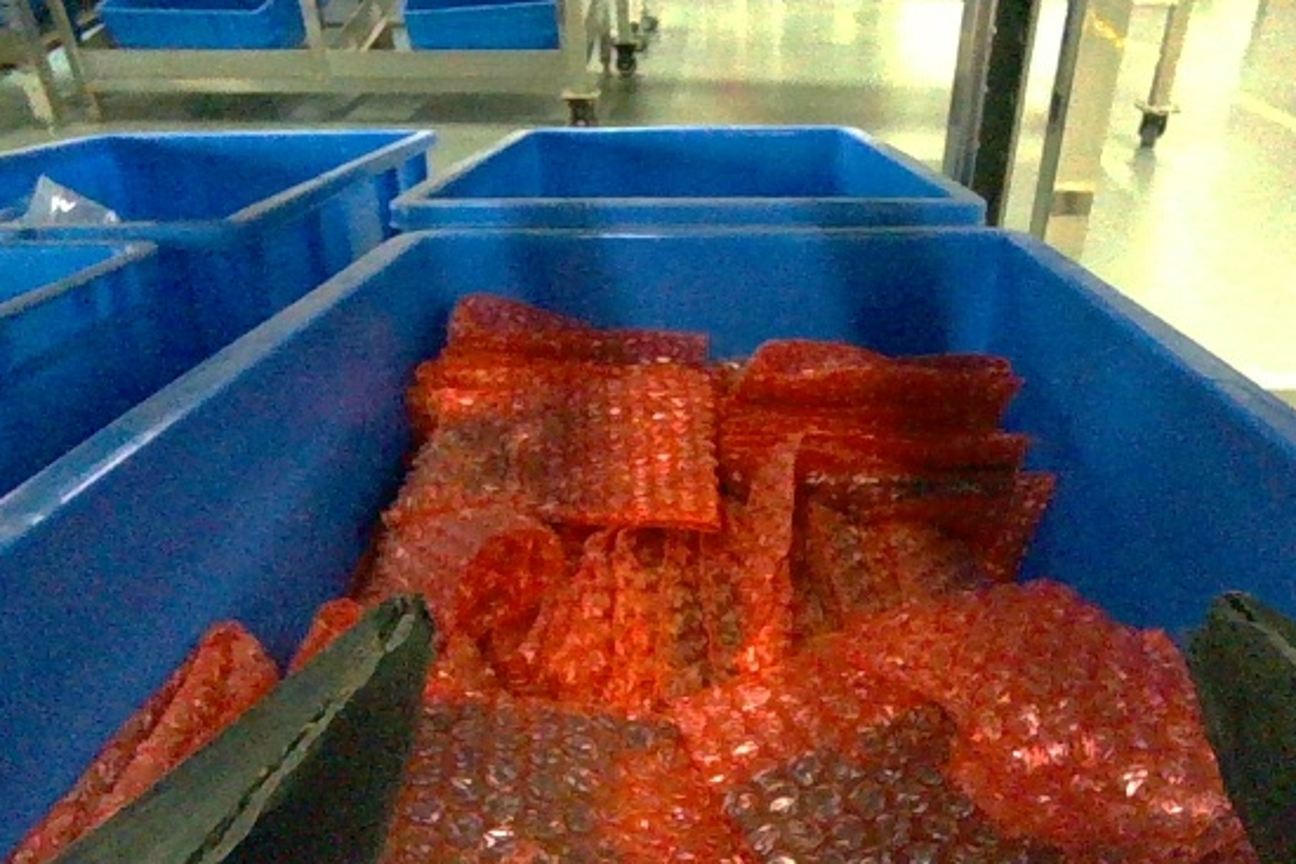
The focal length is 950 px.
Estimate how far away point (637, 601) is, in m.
0.332
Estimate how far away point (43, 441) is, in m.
0.425
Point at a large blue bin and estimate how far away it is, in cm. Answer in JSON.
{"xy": [809, 175], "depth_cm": 98.1}
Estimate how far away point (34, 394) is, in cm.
41.8
